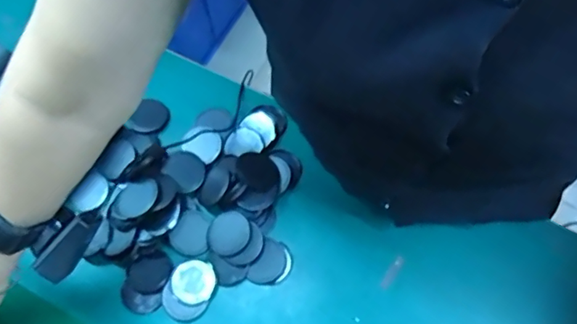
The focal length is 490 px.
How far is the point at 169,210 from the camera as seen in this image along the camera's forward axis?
1.814ft

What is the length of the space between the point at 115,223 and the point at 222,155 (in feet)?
0.49

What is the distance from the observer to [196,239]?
56.8 centimetres

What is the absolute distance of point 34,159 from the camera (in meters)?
0.37

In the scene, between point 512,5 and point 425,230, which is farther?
point 425,230

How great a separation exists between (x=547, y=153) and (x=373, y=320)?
0.34 m

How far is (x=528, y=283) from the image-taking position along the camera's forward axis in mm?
550

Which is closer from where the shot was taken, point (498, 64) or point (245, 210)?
point (498, 64)

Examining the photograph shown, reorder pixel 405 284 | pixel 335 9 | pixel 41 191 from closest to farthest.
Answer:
pixel 335 9 < pixel 41 191 < pixel 405 284

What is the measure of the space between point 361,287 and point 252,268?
0.403 ft

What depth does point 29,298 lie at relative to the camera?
585 millimetres

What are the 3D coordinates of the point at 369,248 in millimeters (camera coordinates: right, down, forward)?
(92, 99, 562)

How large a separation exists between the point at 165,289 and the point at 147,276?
0.03 m

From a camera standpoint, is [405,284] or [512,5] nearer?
[512,5]

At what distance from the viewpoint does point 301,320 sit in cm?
53.8

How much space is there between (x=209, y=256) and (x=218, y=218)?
0.04 m

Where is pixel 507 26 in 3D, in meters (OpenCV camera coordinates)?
(0.090, -0.056, 0.203)

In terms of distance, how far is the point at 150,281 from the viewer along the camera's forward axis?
0.55 metres

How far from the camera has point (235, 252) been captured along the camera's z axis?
55.6 centimetres

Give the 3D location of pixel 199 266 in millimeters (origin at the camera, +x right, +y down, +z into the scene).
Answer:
(-99, 117, 551)

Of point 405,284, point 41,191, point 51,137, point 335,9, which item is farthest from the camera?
point 405,284

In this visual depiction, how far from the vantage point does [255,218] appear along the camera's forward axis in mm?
566

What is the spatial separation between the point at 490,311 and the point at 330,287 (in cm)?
17.6
